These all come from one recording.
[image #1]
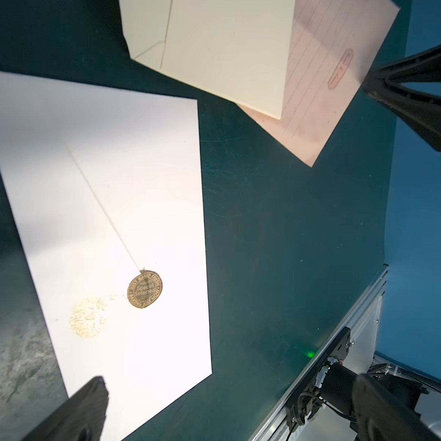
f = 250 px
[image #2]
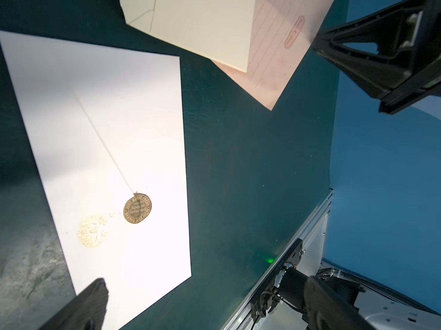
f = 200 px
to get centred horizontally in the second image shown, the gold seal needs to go right.
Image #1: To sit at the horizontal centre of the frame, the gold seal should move right.
